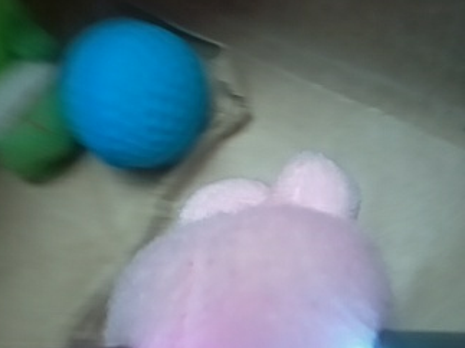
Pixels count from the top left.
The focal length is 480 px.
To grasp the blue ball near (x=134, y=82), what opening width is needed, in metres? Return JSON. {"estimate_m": 0.039}
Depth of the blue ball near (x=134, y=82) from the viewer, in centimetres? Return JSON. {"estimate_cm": 11.9}
